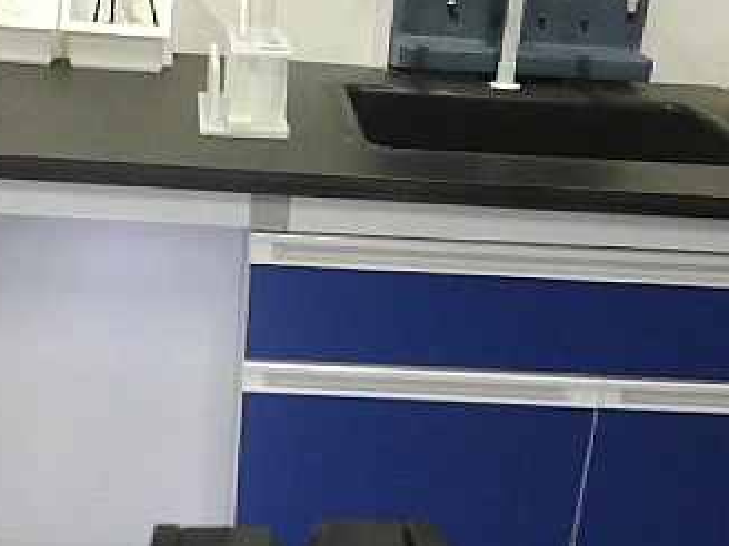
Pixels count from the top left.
<question>For my depth test, please say which of point (283,271) and point (38,16) is the farther object. Answer in JSON.</question>
<answer>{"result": "point (38,16)"}</answer>
<question>For my depth test, please say which of point (307,376) and point (47,500) is the farther object. Answer in JSON.</question>
<answer>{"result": "point (47,500)"}</answer>
<question>For my depth test, please say which of point (376,76) and point (285,145) is the farther object. Answer in JSON.</question>
<answer>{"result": "point (376,76)"}</answer>
<question>I'd like the distance from the camera to point (598,149). I need it in m. Answer in JSON.</question>
<answer>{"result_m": 1.65}</answer>
<question>Estimate the true distance between point (47,500) and point (598,149). I need it in m. Answer in JSON.</question>
<answer>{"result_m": 0.96}</answer>
<question>distance from point (285,145) to point (307,376) in m? Answer in JSON.</question>
<answer>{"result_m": 0.25}</answer>
